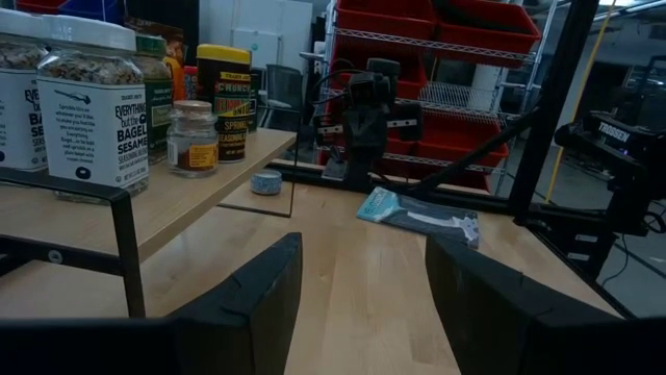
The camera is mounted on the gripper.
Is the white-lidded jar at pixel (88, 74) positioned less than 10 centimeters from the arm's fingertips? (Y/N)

N

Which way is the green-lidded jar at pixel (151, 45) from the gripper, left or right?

left

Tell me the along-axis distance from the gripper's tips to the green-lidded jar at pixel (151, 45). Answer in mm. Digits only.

205

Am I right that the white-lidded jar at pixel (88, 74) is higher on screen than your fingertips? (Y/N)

Y

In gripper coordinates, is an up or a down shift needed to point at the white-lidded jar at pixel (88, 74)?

up

